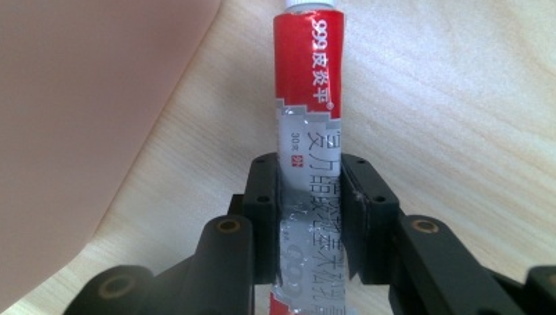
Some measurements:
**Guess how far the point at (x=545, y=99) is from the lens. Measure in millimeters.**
The point at (x=545, y=99) sits about 104 millimeters away.

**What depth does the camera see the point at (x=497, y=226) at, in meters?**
Maybe 0.116 meters.

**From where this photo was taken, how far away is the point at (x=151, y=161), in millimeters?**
Maybe 127 millimeters.

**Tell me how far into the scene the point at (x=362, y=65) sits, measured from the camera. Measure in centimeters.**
Its depth is about 10.9 centimeters.

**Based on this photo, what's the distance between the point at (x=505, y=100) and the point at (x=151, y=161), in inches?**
Somewhere around 5.4 inches.

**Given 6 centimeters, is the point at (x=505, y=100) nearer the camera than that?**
no

